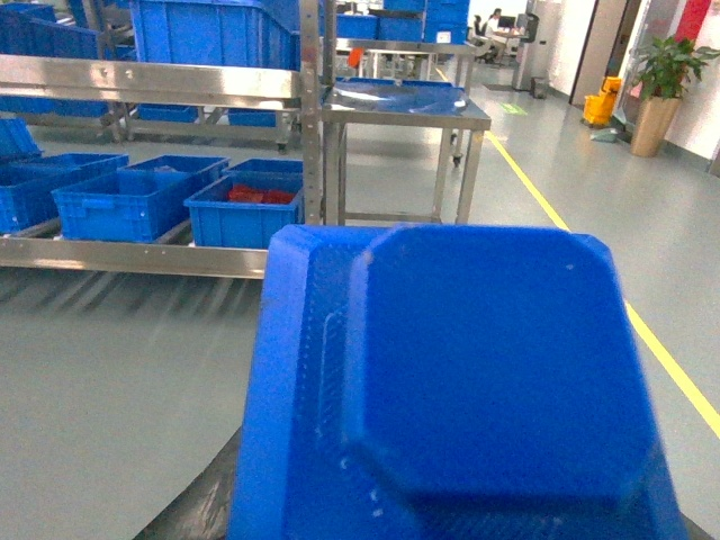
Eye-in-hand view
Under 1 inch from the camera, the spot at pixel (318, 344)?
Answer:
no
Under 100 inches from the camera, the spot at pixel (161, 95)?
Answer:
yes
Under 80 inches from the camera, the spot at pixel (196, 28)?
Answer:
yes
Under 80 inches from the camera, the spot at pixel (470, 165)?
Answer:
yes
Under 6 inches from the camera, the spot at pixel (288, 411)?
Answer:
yes
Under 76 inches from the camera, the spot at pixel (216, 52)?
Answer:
yes
